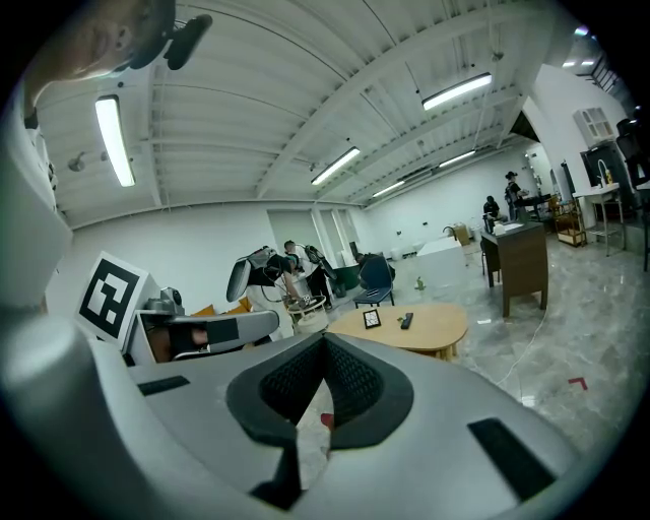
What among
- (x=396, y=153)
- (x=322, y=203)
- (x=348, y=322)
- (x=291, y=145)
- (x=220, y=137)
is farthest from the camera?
(x=322, y=203)

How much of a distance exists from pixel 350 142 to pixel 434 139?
2323mm

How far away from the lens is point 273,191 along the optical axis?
11.194 feet

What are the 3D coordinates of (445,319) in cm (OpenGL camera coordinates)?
(71.8, -37.7, -73.8)

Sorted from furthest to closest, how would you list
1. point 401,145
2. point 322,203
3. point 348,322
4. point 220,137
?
point 322,203 > point 401,145 > point 220,137 > point 348,322

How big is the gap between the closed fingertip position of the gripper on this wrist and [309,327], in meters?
2.138

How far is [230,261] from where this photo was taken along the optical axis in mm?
2623

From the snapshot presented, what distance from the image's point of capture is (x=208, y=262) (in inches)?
92.40

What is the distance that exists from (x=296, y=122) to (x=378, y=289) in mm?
2614

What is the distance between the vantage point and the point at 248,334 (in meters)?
0.111

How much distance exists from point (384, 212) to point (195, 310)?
614.2cm

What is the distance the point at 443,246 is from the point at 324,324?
2.403m

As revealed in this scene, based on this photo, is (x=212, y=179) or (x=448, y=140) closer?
(x=212, y=179)

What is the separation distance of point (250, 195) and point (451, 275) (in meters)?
4.098

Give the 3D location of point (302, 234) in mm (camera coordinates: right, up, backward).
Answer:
(-648, 627, -4143)

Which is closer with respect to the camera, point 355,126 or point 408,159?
point 355,126

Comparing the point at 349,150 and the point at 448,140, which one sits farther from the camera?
the point at 448,140

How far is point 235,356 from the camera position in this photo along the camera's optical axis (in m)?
0.064

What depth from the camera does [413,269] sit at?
377.4cm

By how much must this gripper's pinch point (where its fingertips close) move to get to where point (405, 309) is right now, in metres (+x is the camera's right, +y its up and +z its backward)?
(0.627, -0.354, -0.960)

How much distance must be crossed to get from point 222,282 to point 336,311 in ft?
7.111

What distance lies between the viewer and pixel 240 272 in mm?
1381

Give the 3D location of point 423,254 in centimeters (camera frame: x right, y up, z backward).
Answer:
(165.5, 4.0, -233.4)

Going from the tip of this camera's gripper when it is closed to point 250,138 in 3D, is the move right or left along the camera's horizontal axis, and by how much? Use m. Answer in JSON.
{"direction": "left", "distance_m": 1.093}

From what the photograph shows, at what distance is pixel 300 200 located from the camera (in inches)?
155.21

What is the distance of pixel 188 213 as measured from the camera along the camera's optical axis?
2212 mm

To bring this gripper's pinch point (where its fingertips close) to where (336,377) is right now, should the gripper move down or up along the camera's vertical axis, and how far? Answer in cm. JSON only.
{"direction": "down", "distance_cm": 2.7}
